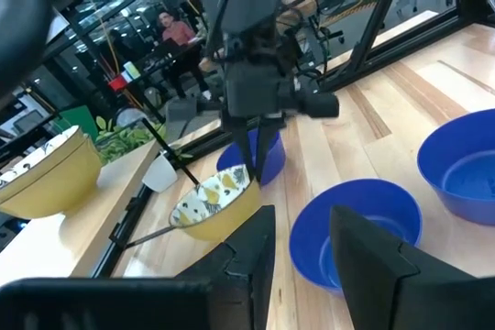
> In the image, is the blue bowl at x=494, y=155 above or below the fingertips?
above
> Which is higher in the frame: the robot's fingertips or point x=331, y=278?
the robot's fingertips
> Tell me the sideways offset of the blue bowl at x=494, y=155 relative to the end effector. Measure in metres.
0.216 m to the right
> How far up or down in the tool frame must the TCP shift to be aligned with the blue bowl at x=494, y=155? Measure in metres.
0.037 m down
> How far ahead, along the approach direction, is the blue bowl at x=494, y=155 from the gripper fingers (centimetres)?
roughly 19.8 cm
